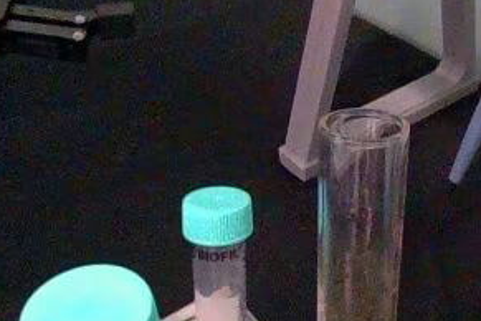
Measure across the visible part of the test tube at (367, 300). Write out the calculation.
True size ≈ 1.5 cm
Endpoints: (318, 300), (396, 301)
Size in pixels = √((396 - 318)² + (301 - 300)²) = 78 px
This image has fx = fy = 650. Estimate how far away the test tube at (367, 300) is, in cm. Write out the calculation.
Distance from the camera = focal length · true size / size in pixels = 650 · 1.5 / 78 = 12.5 cm
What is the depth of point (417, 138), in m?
0.429
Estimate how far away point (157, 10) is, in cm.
56.7
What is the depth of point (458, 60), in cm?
45.1
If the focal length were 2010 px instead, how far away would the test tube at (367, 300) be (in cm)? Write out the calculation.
Distance from the camera = focal length · true size / size in pixels = 2010 · 1.5 / 78 = 38.7 cm
